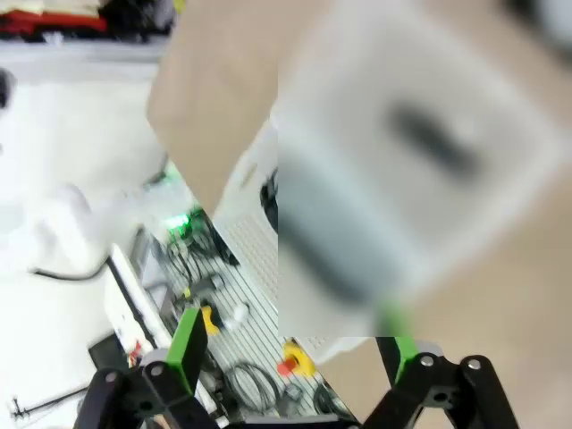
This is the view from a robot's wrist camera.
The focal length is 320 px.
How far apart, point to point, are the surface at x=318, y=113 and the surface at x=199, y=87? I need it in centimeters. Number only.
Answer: 29.3
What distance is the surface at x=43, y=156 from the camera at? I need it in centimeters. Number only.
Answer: 140.5
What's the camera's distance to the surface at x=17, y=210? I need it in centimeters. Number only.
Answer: 145.7
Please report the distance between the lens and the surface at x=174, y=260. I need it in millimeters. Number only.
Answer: 1006
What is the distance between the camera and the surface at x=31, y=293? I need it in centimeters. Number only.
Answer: 186.9
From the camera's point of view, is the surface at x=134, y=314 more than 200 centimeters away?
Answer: no
